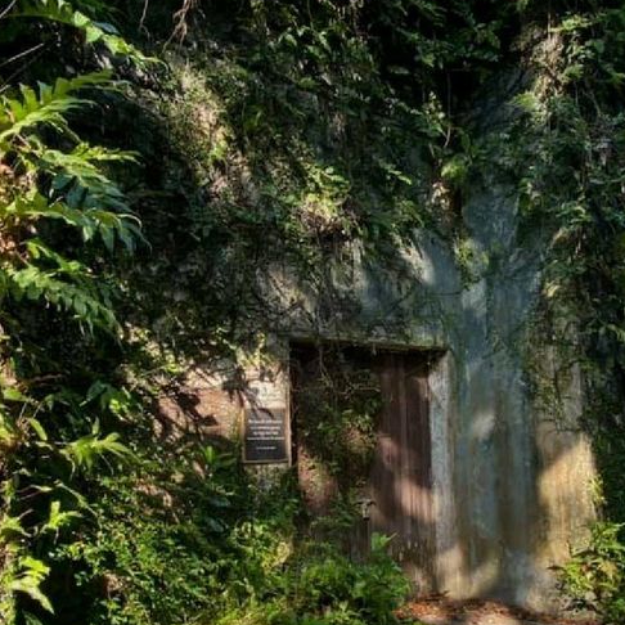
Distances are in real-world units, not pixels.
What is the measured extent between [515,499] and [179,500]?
103 inches

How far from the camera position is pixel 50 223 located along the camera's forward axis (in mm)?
3556

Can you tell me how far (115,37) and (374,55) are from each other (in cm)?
261

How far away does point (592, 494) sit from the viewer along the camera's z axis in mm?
4929

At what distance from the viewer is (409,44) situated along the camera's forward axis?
207 inches

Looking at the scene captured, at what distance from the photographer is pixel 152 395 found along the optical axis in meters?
3.85

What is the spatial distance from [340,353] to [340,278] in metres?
0.50

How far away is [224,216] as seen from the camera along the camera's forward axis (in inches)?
167

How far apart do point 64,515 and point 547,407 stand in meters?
3.43

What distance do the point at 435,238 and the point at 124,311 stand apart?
100 inches

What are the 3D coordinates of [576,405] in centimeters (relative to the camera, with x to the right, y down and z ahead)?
(184, 65, 504)

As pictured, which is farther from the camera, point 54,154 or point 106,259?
point 106,259

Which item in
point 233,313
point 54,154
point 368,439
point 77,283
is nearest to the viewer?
point 54,154

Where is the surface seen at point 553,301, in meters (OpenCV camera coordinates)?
(1.71, -0.08, 5.15)

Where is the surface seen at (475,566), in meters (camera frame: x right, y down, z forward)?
(1.19, 1.86, 5.32)

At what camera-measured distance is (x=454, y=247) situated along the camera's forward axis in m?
5.51

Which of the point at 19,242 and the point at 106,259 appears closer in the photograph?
the point at 19,242

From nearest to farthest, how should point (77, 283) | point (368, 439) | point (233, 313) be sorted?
point (77, 283) → point (233, 313) → point (368, 439)

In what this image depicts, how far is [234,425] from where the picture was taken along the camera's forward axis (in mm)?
4145

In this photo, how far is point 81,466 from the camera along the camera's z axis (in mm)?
3315

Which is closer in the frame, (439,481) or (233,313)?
(233,313)

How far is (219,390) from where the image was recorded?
4116mm

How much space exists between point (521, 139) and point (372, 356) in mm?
1950
